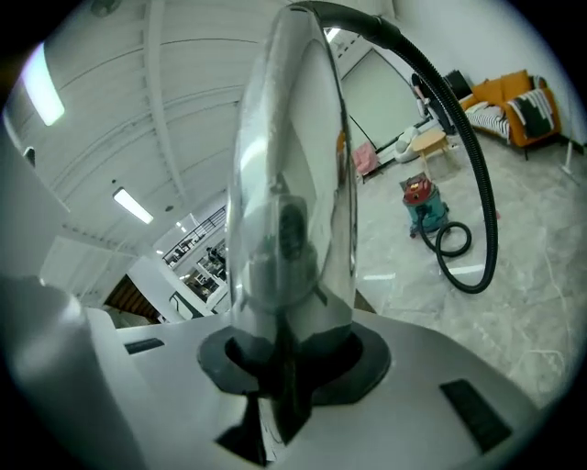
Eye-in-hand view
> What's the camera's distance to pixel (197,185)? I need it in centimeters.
293.3 centimeters or so.
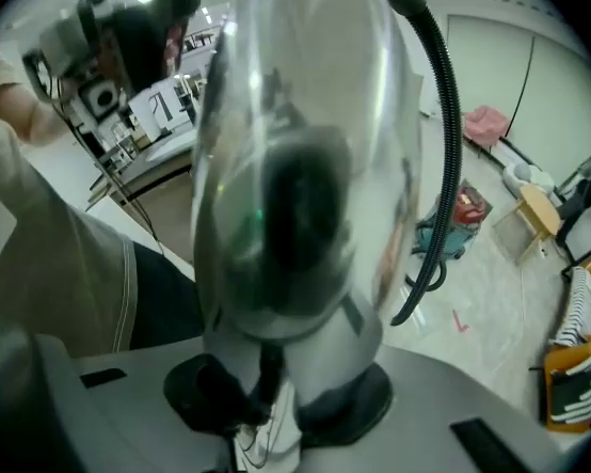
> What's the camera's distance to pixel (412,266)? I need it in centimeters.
90.8 centimeters or so.
